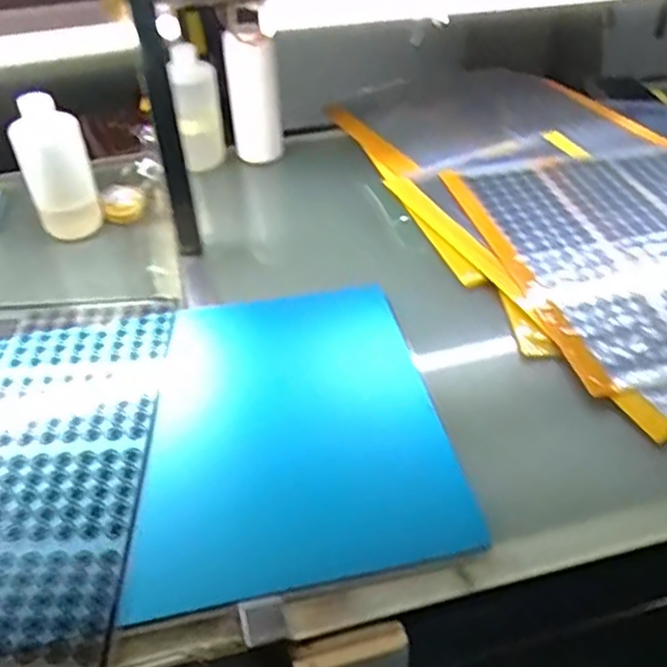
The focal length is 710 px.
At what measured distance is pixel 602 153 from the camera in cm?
102.2

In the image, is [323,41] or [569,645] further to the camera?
[569,645]

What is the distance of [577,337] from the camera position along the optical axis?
709mm

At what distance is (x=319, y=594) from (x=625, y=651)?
3.095 ft

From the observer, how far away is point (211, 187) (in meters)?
1.053

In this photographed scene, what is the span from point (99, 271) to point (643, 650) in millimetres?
1097

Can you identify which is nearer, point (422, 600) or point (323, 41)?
point (422, 600)

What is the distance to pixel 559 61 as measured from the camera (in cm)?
202.4

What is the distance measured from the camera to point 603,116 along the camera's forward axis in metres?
1.105

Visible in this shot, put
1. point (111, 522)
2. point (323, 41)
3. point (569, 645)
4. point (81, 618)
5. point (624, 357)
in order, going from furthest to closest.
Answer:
point (569, 645), point (323, 41), point (624, 357), point (111, 522), point (81, 618)

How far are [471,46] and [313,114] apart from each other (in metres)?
0.959

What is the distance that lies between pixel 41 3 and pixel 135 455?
407 mm

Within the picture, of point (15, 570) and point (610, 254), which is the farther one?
point (610, 254)

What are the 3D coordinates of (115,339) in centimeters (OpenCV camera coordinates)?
(-23.2, 0.6, 75.3)

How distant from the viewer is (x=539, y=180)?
0.959 metres

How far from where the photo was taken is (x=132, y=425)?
0.654 metres

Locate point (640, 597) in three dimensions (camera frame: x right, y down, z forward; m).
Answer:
(0.265, 0.228, 0.611)

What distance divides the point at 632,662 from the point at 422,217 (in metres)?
0.886

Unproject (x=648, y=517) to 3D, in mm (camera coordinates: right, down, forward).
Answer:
(243, 142, 545)

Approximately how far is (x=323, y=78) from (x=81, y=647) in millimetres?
856

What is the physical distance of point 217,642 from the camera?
0.502 metres

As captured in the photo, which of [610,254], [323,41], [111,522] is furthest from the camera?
[323,41]

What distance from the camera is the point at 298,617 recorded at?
507 mm
